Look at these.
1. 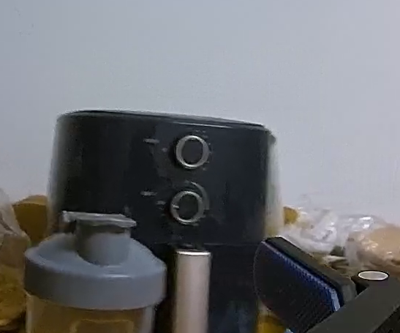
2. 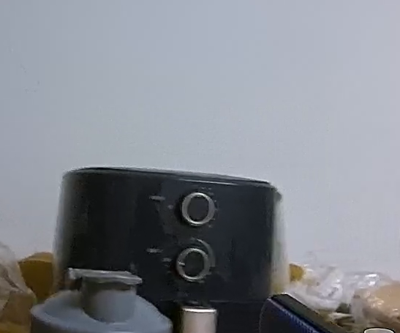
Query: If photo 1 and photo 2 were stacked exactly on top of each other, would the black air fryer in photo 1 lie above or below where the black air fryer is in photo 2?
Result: Above
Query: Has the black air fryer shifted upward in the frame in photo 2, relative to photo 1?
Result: No
